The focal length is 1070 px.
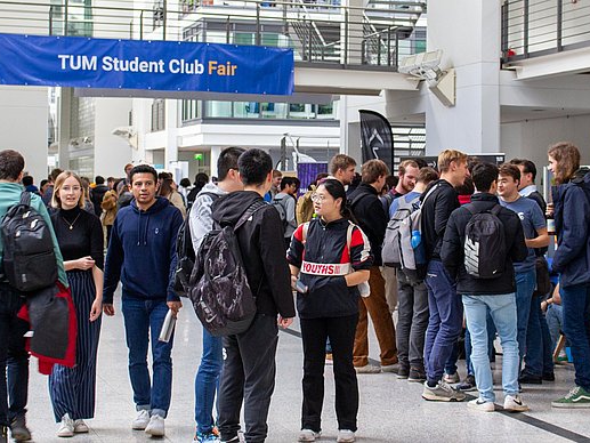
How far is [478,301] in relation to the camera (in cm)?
749

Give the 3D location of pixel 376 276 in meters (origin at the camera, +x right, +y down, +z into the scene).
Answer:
(0.69, 0.47, 9.09)

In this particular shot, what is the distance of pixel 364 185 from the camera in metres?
9.16

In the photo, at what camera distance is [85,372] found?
6831 mm

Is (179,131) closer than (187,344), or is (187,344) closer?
(187,344)

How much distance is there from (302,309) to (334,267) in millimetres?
326

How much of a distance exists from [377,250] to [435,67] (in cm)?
970

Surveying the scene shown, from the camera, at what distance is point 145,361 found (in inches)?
269

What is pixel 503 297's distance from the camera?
7.42 m

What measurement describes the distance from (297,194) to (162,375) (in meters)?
10.7

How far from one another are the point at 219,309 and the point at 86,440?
171cm

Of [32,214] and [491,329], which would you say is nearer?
[32,214]

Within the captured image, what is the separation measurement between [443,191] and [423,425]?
6.05ft

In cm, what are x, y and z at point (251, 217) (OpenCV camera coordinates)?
(-23, -2, 557)

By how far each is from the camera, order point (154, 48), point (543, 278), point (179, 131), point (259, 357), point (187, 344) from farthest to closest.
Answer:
point (179, 131) → point (154, 48) → point (187, 344) → point (543, 278) → point (259, 357)

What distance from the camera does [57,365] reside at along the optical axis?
6.77m

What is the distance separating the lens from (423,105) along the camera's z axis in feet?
63.6

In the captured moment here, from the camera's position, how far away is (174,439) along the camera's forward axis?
6696mm

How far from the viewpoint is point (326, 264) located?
6.59 metres

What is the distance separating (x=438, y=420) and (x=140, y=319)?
217 cm

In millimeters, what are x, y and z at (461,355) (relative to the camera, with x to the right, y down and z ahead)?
(1535, 1235, 9810)

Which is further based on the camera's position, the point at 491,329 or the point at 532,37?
the point at 532,37

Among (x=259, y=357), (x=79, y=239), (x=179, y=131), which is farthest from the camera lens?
(x=179, y=131)
